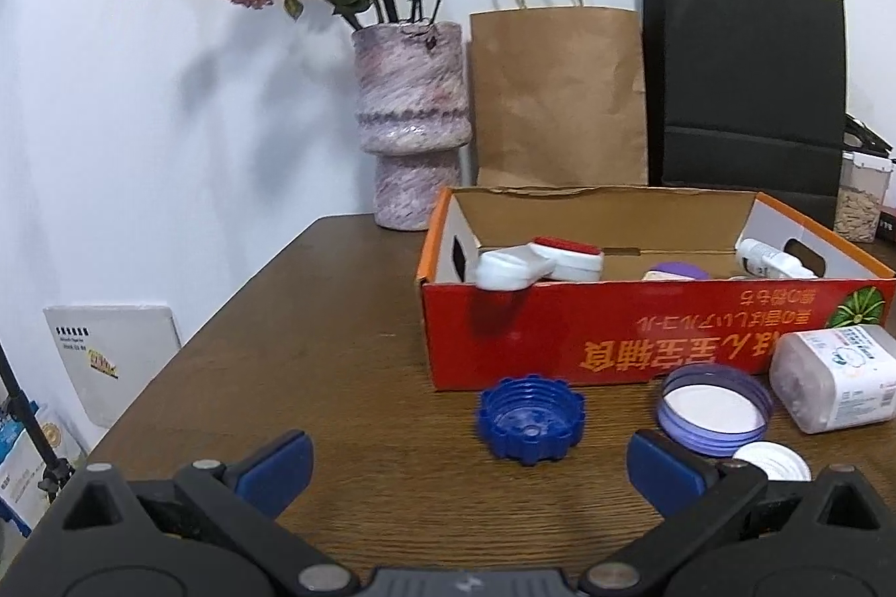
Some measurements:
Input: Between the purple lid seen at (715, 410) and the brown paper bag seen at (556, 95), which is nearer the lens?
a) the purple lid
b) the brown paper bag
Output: a) the purple lid
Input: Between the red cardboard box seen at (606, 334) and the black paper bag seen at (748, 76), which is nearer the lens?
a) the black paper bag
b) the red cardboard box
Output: b) the red cardboard box
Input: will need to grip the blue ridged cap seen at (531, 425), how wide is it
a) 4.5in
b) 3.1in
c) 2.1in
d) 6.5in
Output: c) 2.1in
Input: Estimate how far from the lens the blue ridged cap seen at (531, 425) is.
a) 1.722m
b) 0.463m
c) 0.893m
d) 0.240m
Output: d) 0.240m
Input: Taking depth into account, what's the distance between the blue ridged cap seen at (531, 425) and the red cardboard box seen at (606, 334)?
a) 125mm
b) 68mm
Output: b) 68mm
